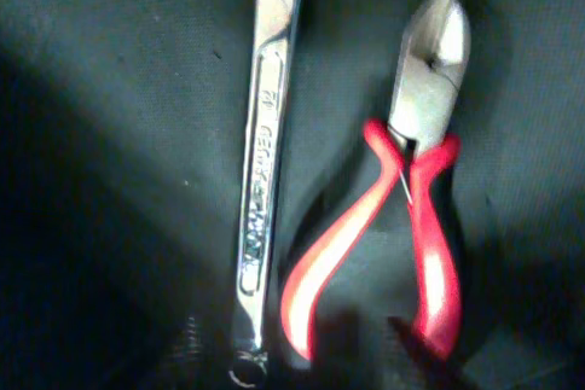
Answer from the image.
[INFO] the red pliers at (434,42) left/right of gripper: right
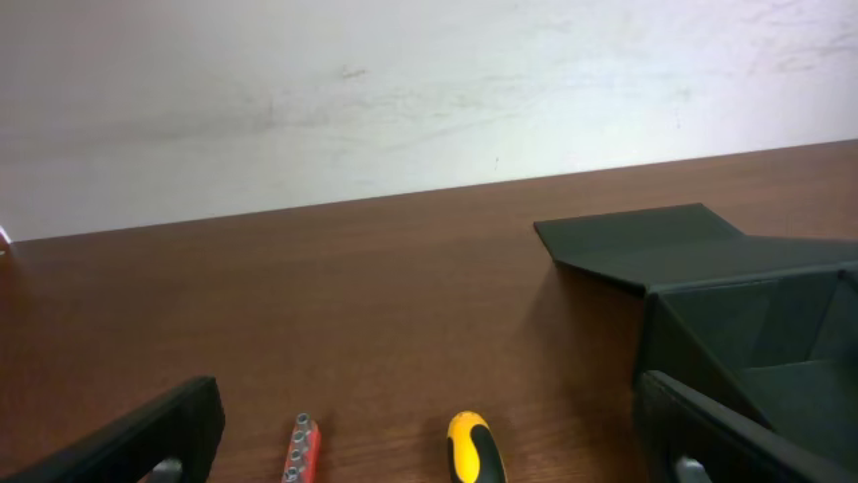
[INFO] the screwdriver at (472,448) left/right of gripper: right
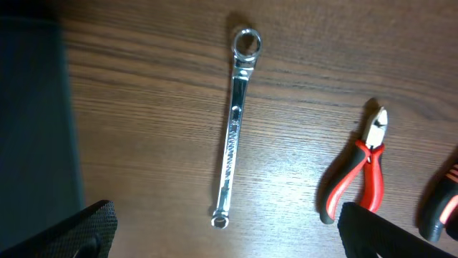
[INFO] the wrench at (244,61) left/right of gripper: right
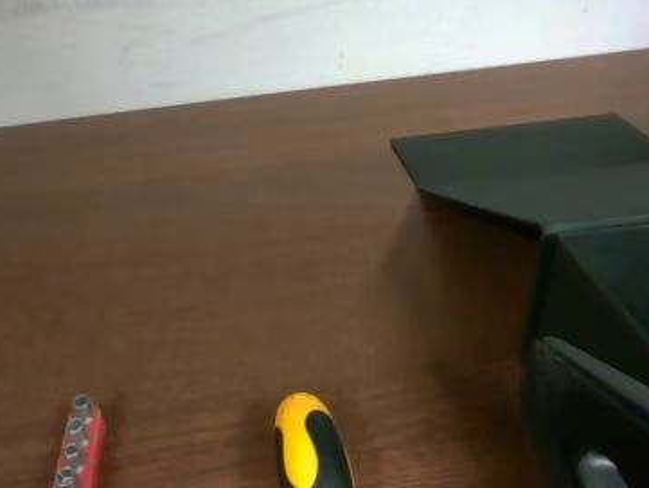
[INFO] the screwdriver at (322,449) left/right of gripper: right
